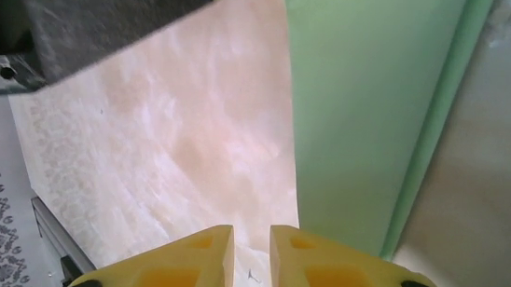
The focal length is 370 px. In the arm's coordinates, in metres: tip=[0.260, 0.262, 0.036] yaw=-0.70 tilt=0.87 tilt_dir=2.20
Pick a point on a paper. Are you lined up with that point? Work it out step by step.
Paper: at (372, 82)
Spot straight below the gripper: (318, 206)
Offset right in the image ≈ 0.014 m
Offset up in the image ≈ 0.041 m
Image right, in the arm's axes = (cos(yaw), sin(yaw)) = (cos(-0.70), sin(-0.70)) = (0.765, -0.644)
Image up, in the arm's axes = (-sin(yaw), cos(yaw)) = (0.644, 0.765)
Move = offset right * image right + offset up * image up = 0.014 * (0.765, -0.644) + 0.041 * (0.644, 0.765) = (0.037, 0.022) m
Goal = tip + move = (0.260, 0.262) + (0.037, 0.022) = (0.297, 0.284) m
Distance to move = sqrt(0.037^2 + 0.022^2) = 0.043 m
Lined up (within 0.02 m)? 0.043 >= 0.02, so no
